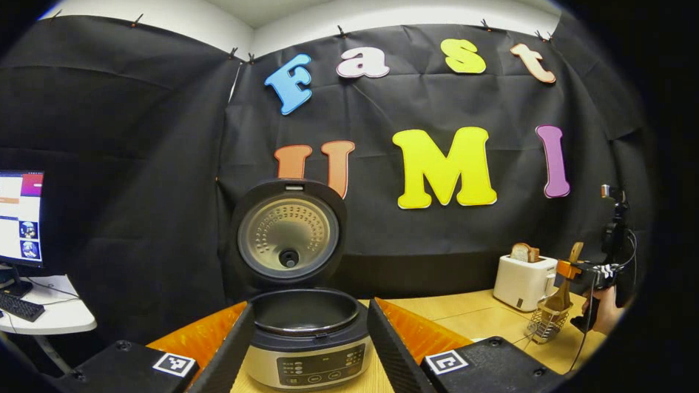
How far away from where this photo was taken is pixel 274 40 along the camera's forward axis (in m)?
1.338

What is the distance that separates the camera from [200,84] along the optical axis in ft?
2.701

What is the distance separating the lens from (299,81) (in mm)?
924

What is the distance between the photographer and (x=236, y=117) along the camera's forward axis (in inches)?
37.74

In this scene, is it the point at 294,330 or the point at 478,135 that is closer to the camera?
the point at 294,330

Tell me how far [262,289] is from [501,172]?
0.782m

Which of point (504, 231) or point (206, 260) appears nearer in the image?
point (504, 231)

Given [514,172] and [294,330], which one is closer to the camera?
[294,330]

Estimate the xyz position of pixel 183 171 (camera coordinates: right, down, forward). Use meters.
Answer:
(-0.654, -0.124, 0.774)

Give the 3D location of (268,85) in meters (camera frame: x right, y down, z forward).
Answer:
(-0.363, -0.611, 0.973)

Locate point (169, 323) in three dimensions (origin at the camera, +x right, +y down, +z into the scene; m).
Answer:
(-0.678, 0.565, 0.595)

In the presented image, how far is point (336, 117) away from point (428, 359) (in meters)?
0.901

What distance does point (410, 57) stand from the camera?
31.07 inches

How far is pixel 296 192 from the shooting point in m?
0.402

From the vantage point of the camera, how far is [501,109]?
2.217 ft

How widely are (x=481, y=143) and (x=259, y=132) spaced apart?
87.3 cm

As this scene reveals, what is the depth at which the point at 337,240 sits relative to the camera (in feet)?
1.550

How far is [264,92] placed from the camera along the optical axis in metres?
0.974

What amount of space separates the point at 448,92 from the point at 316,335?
2.896 ft

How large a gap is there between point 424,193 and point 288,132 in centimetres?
59.1

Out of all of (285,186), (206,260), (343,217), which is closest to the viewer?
(285,186)

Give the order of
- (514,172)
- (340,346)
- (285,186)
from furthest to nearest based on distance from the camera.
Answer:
(514,172)
(285,186)
(340,346)

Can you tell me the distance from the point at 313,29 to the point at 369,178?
1.345m
